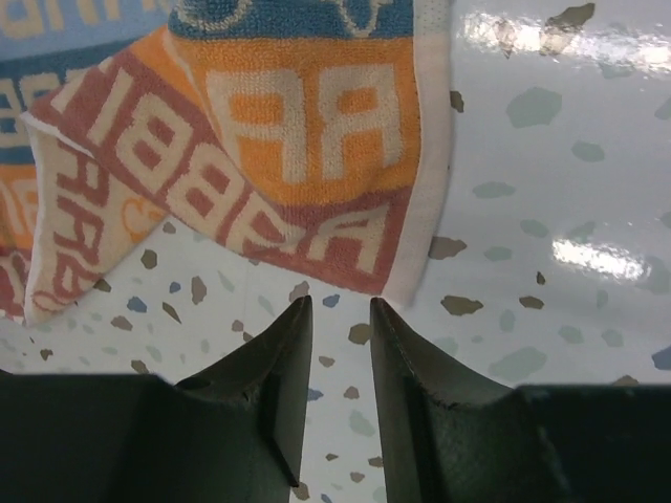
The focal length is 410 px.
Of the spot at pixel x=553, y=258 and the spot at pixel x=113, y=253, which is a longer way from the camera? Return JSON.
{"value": "spot at pixel x=113, y=253"}
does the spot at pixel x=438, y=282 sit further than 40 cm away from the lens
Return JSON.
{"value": false}
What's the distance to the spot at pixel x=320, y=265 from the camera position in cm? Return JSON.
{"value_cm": 20.9}
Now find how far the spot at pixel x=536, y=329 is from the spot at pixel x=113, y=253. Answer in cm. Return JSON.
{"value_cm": 24.8}
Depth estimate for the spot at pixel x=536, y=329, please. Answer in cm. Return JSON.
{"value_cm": 19.0}
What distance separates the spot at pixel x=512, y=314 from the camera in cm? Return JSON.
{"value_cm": 19.2}
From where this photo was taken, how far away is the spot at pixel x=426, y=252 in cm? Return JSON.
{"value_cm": 19.6}
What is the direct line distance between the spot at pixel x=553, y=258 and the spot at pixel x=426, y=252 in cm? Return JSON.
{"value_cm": 5.5}
